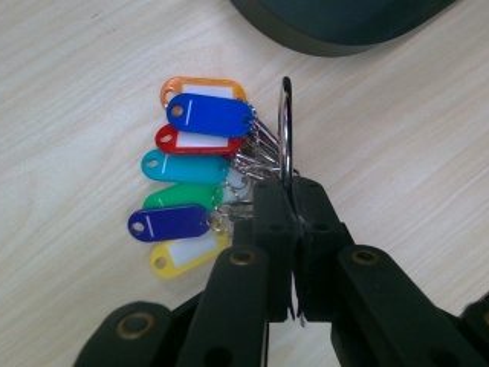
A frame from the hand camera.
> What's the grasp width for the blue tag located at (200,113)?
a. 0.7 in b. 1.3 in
a
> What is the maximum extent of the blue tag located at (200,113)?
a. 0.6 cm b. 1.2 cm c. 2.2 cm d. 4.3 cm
d
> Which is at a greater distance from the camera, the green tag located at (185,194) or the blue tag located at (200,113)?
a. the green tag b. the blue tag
a
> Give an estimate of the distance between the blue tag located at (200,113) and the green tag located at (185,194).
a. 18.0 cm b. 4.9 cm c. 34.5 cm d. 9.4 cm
b
